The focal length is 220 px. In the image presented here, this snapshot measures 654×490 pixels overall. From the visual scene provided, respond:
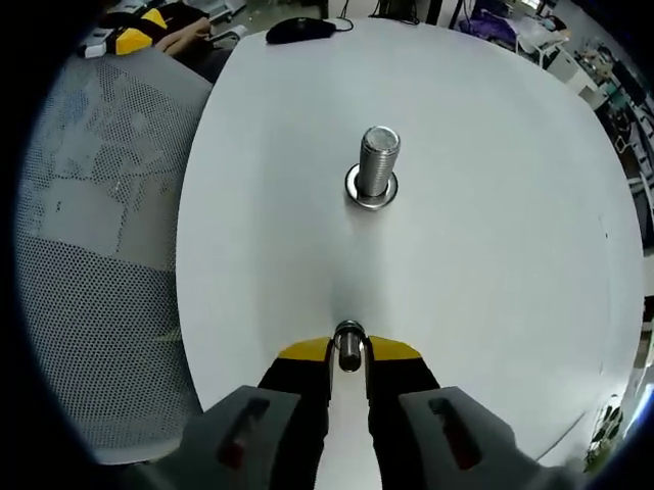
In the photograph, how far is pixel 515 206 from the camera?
156 millimetres

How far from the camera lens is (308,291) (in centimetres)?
14.7

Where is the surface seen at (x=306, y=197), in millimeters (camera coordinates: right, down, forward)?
(-27, -35, 161)

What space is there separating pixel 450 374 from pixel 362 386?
0.070 meters

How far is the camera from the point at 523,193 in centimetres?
15.9

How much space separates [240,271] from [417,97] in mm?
241

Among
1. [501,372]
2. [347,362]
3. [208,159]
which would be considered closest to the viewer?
[347,362]

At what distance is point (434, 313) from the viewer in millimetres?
141

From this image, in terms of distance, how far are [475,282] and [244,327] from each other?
0.182 metres

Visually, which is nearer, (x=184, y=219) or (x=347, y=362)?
(x=347, y=362)

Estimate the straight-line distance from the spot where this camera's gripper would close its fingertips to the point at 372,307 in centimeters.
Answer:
2.2

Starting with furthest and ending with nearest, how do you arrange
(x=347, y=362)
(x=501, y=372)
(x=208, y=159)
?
(x=208, y=159)
(x=501, y=372)
(x=347, y=362)

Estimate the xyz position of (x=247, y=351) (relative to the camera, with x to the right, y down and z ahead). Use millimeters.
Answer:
(-72, 83, 139)

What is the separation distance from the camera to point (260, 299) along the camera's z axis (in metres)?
0.147

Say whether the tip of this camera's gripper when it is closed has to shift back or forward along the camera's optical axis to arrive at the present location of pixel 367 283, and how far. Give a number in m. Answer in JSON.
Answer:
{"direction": "forward", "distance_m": 0.020}

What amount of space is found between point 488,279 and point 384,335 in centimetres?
9.6

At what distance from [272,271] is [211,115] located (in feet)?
0.675

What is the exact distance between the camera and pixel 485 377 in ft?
0.417

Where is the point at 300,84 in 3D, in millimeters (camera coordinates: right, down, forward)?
(-46, -179, 191)

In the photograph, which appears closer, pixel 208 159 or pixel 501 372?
pixel 501 372

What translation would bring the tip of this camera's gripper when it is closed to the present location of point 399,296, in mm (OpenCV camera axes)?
(29, -18, 17)

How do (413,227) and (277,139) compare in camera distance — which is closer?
(413,227)

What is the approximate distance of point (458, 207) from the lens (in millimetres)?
157

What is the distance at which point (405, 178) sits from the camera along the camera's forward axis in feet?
0.533

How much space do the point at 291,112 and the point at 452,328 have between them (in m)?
0.238

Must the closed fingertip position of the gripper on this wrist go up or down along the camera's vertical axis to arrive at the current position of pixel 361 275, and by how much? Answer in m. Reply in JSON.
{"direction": "up", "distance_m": 0.033}

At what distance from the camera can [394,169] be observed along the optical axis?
164mm
